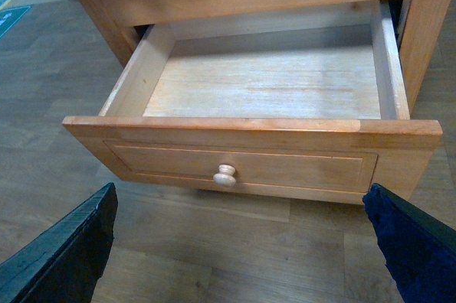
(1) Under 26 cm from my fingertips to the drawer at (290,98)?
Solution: no
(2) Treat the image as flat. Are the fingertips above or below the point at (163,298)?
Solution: above
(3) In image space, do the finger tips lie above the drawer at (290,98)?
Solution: no
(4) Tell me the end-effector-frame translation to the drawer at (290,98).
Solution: right: 9.9 cm, then down: 11.0 cm, then forward: 30.4 cm
